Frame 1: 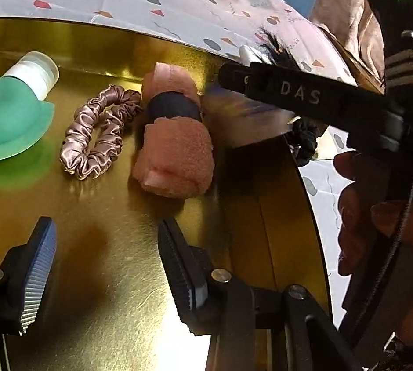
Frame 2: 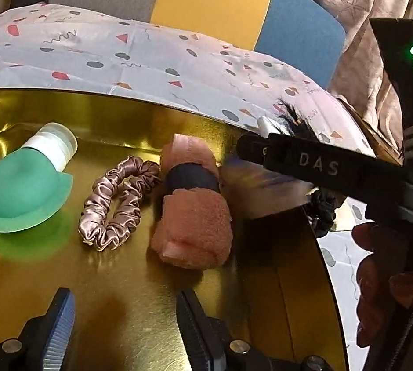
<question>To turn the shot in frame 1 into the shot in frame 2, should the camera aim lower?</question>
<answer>no</answer>
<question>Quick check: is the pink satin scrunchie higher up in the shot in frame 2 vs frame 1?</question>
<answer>no</answer>
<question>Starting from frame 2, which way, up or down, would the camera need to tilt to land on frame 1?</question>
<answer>down</answer>
